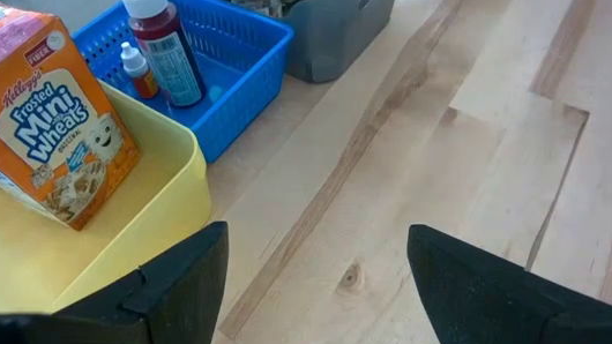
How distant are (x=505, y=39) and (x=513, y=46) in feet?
0.04

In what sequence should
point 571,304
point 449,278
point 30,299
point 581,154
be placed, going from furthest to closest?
point 581,154 > point 30,299 > point 449,278 > point 571,304

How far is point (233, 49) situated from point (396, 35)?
146 millimetres

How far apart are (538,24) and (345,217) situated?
253 mm

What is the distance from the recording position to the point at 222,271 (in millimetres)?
98

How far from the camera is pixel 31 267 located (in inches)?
9.23

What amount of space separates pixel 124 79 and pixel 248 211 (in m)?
0.17

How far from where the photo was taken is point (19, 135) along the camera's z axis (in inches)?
7.18

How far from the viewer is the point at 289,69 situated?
312 millimetres

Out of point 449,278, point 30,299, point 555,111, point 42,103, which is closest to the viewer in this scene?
point 449,278

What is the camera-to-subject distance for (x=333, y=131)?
28.5 cm

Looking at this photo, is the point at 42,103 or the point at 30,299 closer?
the point at 42,103

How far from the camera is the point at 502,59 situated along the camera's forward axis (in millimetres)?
315

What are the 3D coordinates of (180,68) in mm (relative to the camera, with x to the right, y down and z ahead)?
(-93, -77, 273)

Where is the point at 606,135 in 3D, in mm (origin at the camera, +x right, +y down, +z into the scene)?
(207, -25, 268)

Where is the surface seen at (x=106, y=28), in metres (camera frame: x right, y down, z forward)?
(-0.161, -0.116, 0.292)

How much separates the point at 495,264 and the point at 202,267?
62mm

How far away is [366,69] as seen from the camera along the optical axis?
1.041 ft

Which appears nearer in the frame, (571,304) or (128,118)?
(571,304)

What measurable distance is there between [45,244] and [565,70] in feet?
1.33

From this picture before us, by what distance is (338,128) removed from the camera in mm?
285

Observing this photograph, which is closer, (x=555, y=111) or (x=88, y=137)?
(x=88, y=137)

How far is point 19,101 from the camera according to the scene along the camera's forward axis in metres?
0.18
